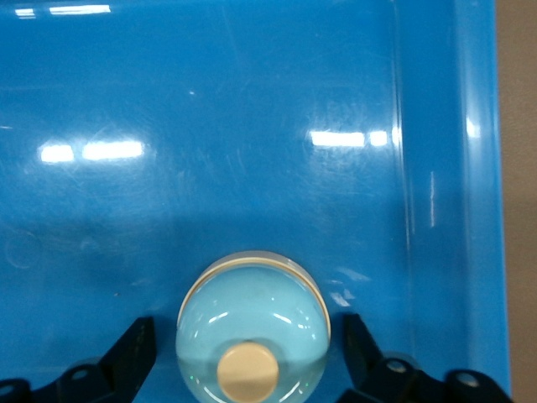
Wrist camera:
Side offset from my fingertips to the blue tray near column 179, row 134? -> 0.03 metres left, approximately.
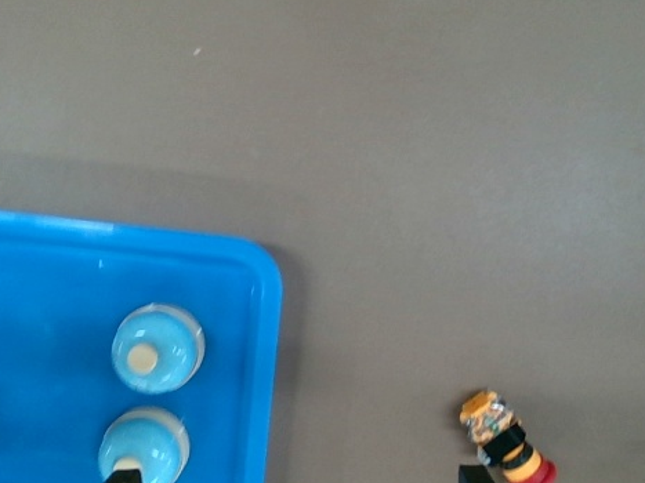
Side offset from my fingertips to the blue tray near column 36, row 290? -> 0.21 metres left, approximately.
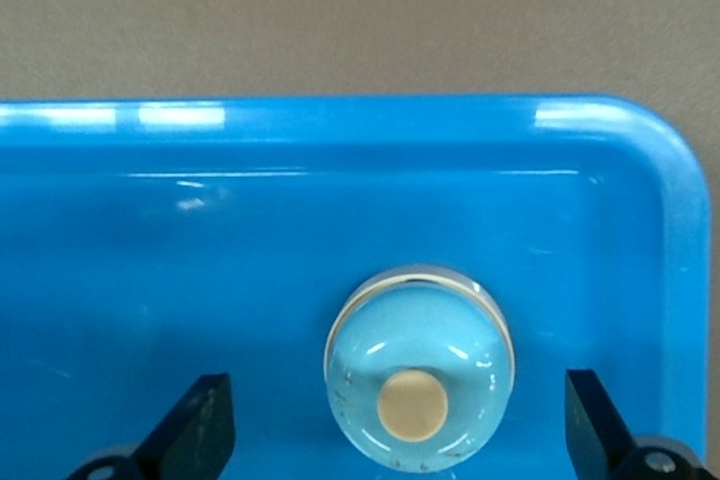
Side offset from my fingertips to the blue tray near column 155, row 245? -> 0.09 metres left, approximately.
